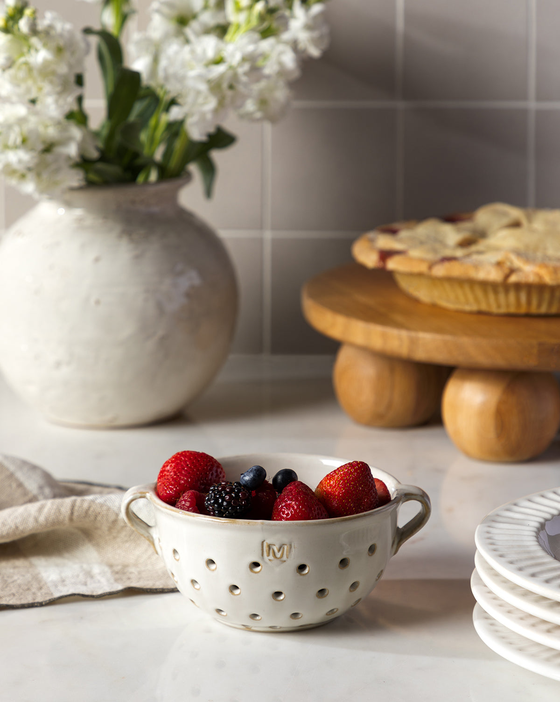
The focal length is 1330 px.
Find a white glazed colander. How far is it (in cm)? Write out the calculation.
Location: (278, 550)
Edge pixels: (160, 554), (423, 525)
Size in the image = √((423 − 160)² + (554 − 525)²) = 265 px
True size ≈ 14.1 cm
Distance = focal length × true size / size in the image = 1330 × 14.1 / 265 = 70.8 cm
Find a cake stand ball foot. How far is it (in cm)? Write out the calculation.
Location: (386, 387)
Edge pixels: (332, 376), (439, 400)
Size in the image = √((439 − 332)² + (400 − 376)²) = 110 px
True size ≈ 8.9 cm
Distance = focal length × true size / size in the image = 1330 × 8.9 / 110 = 107.6 cm
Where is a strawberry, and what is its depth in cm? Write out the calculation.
Location: (187, 474)
Edge pixels: (157, 486), (219, 463)
Size in the image = √((219 − 157)² + (486 − 463)²) = 66 px
True size ≈ 3.6 cm
Distance = focal length × true size / size in the image = 1330 × 3.6 / 66 = 72.5 cm
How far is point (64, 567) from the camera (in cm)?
81.1
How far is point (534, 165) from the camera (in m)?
1.265
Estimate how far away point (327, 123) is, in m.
1.274
